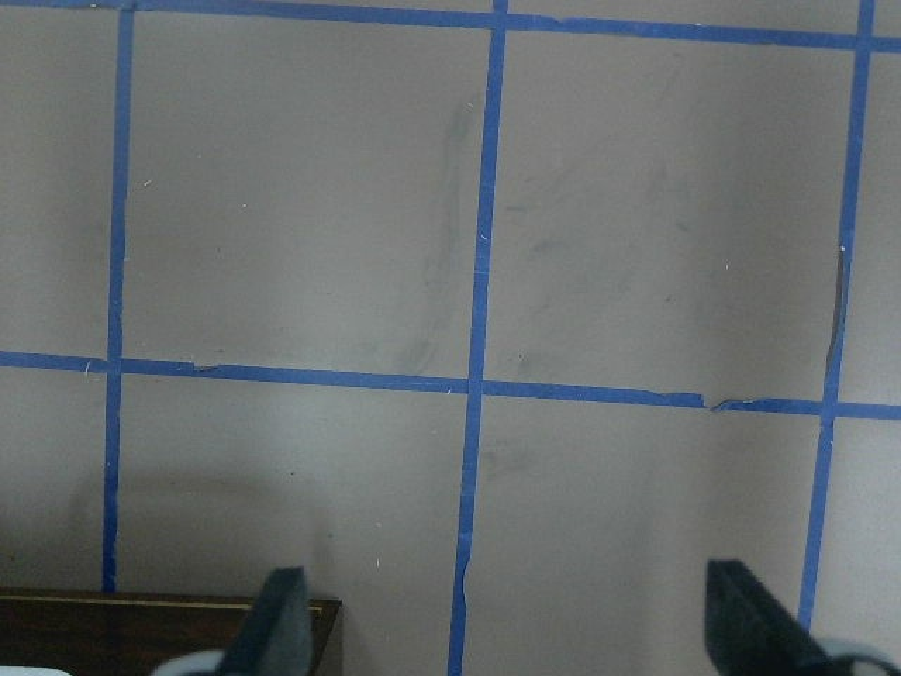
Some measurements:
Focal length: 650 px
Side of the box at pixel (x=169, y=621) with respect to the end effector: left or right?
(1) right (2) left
2
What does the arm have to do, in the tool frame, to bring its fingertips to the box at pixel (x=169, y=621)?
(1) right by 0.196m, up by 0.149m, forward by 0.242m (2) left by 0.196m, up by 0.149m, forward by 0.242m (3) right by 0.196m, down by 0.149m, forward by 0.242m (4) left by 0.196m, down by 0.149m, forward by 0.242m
4
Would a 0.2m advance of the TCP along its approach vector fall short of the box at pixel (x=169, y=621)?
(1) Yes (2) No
1
